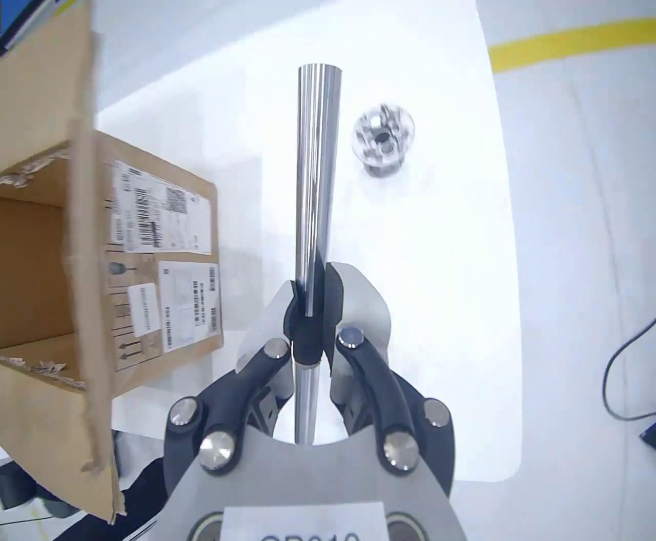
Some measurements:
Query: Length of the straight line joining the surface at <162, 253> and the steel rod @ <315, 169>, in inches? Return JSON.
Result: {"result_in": 9.5}
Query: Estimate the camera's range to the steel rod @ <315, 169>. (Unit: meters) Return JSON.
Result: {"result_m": 0.101}
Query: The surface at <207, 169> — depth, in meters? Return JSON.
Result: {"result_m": 0.362}
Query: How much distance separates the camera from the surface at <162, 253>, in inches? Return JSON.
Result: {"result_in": 10.7}
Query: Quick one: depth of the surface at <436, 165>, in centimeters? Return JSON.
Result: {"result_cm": 27.0}
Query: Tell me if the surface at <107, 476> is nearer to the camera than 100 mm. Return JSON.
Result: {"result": false}
